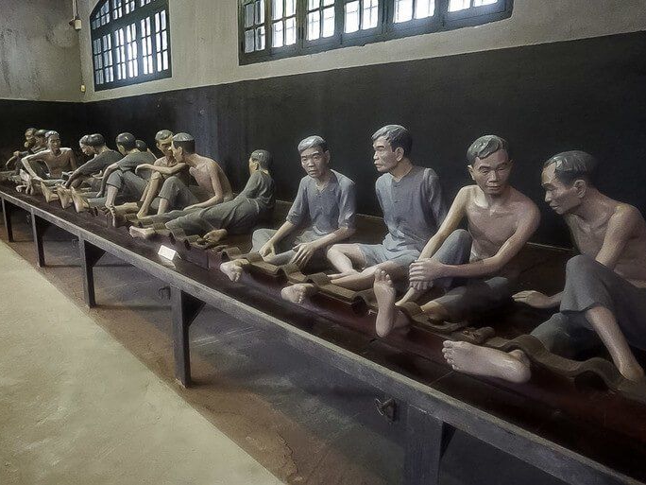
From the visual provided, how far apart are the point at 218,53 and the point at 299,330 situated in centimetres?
495

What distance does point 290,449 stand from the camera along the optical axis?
2.35 metres

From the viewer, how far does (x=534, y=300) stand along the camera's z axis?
2.17 m

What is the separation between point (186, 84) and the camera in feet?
21.8

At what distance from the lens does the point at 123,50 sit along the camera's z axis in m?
8.56

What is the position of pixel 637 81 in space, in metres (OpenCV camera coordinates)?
(1.91, -0.98, 2.90)

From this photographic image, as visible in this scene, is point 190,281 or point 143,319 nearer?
point 190,281

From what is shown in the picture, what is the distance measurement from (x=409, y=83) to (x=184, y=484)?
11.1ft

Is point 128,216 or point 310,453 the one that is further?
point 128,216

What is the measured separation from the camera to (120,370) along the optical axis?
3107 mm

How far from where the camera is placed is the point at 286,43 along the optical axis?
5110 millimetres

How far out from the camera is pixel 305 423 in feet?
8.44

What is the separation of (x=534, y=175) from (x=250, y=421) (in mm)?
2547

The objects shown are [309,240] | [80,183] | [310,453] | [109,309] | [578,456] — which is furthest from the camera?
[80,183]

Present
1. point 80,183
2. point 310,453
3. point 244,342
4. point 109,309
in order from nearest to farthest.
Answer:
point 310,453, point 244,342, point 109,309, point 80,183

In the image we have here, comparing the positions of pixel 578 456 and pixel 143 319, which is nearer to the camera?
pixel 578 456

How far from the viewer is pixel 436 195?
7.87 ft

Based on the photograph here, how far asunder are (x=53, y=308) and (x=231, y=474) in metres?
2.89

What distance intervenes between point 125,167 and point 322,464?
3.50 m

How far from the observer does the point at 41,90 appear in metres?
9.75

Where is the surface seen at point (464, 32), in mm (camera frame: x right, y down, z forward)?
(1071, -1592, 3597)

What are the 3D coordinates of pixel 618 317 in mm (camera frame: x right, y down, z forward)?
(1016, 257, 1643)

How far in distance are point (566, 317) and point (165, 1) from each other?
7214 mm
